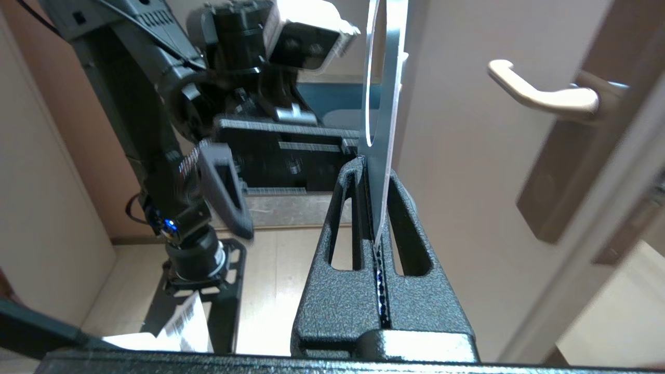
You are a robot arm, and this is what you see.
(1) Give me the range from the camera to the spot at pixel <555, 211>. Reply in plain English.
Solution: The distance between the lens and the spot at pixel <555, 211> is 13.4 inches.
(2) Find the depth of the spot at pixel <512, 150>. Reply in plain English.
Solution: Along the camera's viewing axis, the spot at pixel <512, 150> is 17.7 inches out.
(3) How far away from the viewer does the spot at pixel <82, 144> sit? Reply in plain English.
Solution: The spot at pixel <82, 144> is at a depth of 44.8 inches.
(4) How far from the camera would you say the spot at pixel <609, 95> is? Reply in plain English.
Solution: From where the picture was taken, the spot at pixel <609, 95> is about 10.9 inches away.
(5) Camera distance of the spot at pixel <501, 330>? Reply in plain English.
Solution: The spot at pixel <501, 330> lies at roughly 18.0 inches from the camera.
